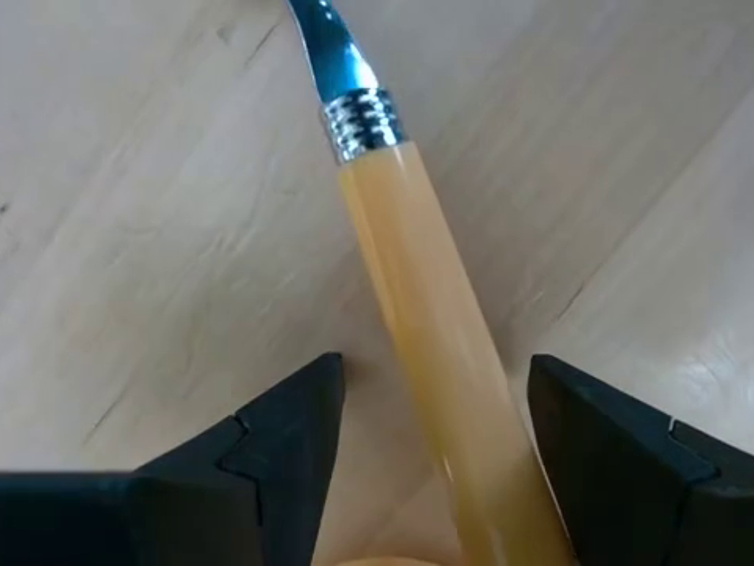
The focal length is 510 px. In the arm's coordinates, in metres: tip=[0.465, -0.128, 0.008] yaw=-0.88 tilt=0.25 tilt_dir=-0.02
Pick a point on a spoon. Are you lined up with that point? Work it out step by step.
Spoon: at (420, 329)
Going straight down, the gripper lands at: (433, 377)
Offset right in the image ≈ -0.007 m
Offset up in the image ≈ 0.015 m
Image right, in the arm's axes = (cos(yaw), sin(yaw)) = (cos(-0.88), sin(-0.88)) = (0.637, -0.771)
Image up, in the arm's axes = (-sin(yaw), cos(yaw)) = (0.771, 0.637)
Move = offset right × image right + offset up × image up = -0.007 × (0.637, -0.771) + 0.015 × (0.771, 0.637) = (0.007, 0.015) m
Target = tip + move = (0.465, -0.128) + (0.007, 0.015) = (0.472, -0.113) m
Distance to move = √(0.007² + 0.015²) = 0.017 m
Lined up (within 0.02 m)? 0.017 < 0.02, so yes
